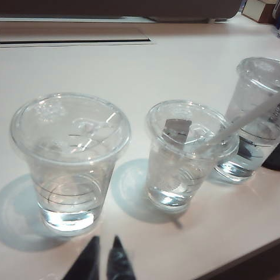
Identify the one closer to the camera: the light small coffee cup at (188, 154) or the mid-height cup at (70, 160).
the mid-height cup
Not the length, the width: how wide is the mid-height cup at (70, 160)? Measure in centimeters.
8.7 cm
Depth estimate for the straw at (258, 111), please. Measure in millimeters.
223 mm
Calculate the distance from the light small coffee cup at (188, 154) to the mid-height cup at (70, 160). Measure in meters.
0.106 m
